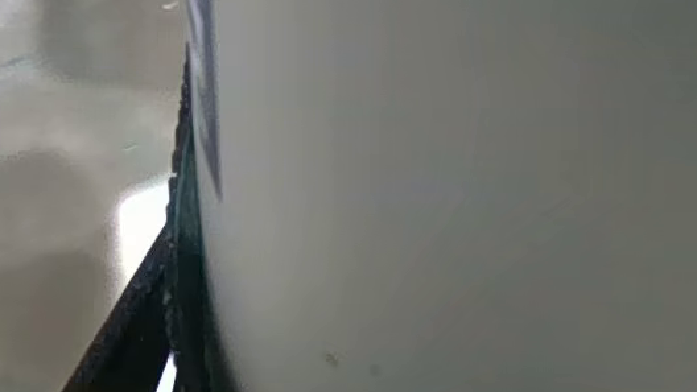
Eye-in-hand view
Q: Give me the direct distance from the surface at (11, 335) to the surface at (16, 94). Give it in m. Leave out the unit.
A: 0.125
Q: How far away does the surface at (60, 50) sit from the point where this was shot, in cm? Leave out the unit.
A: 43.8
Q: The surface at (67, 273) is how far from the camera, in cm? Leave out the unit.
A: 39.5
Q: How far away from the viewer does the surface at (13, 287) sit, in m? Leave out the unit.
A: 0.389
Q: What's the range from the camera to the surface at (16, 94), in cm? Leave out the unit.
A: 42.5
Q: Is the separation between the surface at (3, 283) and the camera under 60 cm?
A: Yes
